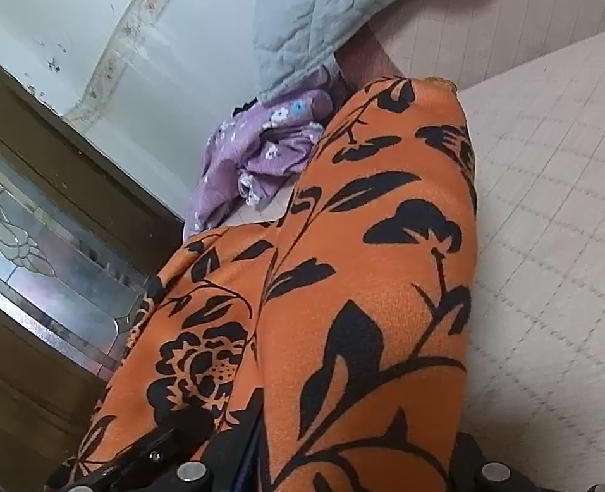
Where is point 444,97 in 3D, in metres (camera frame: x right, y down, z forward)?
(0.066, -0.073, 0.168)

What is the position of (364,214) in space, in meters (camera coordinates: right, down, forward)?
(0.017, -0.009, 0.108)

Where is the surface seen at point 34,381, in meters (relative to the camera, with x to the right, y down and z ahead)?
(-0.729, 0.328, 0.809)

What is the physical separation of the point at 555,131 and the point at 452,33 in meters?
0.256

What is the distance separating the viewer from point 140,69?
1.005 metres

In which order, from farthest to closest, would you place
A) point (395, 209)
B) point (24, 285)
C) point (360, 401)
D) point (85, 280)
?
point (85, 280), point (24, 285), point (395, 209), point (360, 401)

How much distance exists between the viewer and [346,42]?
53.6 centimetres

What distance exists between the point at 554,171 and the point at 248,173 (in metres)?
0.463

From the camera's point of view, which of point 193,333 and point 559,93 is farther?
point 559,93

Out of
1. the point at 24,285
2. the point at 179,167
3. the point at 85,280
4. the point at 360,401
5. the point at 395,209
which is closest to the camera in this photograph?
the point at 360,401

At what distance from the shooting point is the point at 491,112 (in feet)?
1.213

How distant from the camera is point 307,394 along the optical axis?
7.5 centimetres

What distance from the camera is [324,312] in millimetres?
85

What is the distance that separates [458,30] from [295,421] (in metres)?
0.535

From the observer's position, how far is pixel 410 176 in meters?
0.118

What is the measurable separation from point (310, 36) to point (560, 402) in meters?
0.520

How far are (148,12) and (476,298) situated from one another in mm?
1064

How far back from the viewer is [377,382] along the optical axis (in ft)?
0.237

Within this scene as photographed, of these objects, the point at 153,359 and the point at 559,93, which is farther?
the point at 559,93

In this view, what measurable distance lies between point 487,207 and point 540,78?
215mm

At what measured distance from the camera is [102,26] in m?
0.905

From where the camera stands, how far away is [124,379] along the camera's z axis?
0.182 metres

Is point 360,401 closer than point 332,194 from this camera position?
Yes
